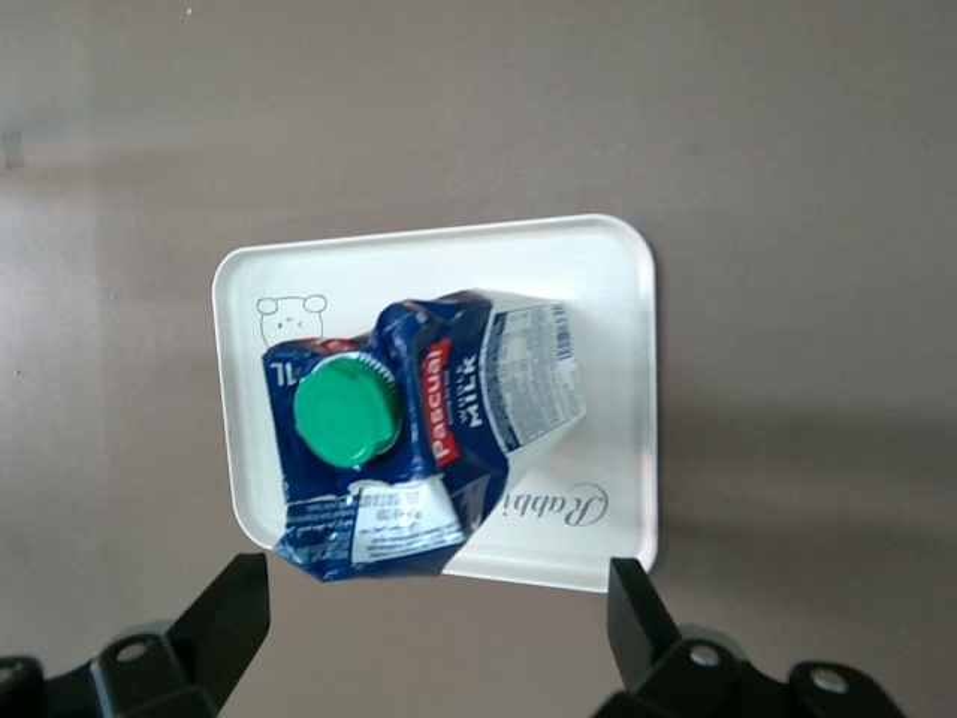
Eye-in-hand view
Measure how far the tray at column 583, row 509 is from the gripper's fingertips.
198 millimeters in a straight line.
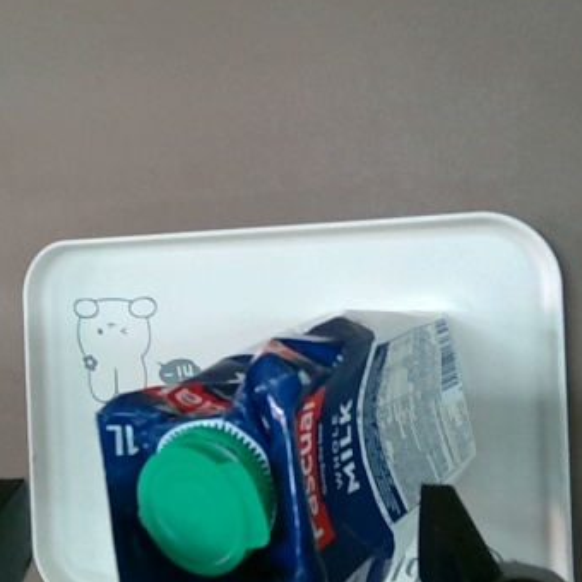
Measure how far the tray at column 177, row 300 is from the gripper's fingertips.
221 millimeters in a straight line.
